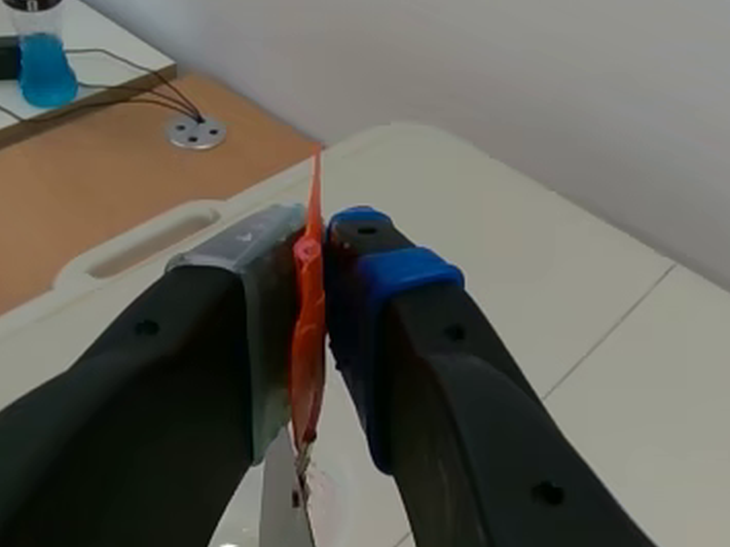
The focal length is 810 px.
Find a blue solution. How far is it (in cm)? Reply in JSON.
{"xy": [50, 85], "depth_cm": 102.8}
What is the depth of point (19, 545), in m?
0.06
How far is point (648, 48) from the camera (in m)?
0.69
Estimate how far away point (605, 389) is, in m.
0.51
